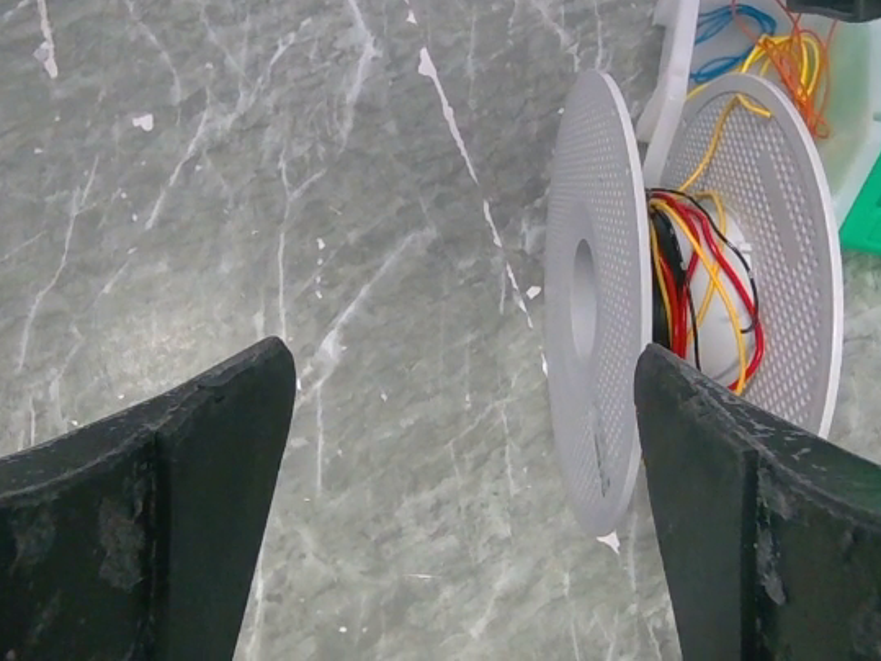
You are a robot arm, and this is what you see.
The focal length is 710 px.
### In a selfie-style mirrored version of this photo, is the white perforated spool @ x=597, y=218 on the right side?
No

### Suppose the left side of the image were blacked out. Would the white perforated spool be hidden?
No

